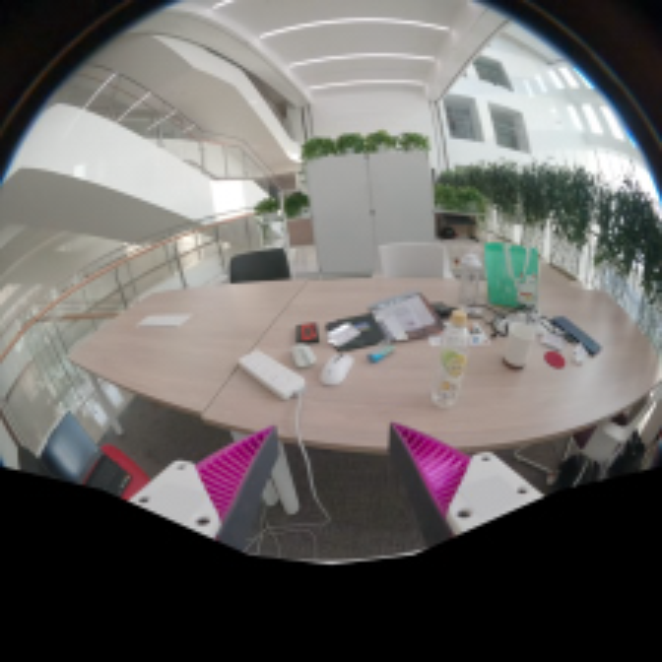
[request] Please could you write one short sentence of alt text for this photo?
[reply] A fisheye view from a gripper shows a cluttered wooden-topped table in a bright, modern building.
[request] Answer this for the image: the table seen at (208, 370) closer to the camera than the spot at (285, 134)?
[reply] Yes
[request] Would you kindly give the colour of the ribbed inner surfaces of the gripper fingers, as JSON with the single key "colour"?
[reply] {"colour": "magenta"}
[request] Which is nearer in depth, the spot at (288, 181) or the spot seen at (509, 279)?
[reply] The spot seen at (509, 279)
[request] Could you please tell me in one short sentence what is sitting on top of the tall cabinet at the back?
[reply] Leafy green plants are sitting on top of the cabinet.
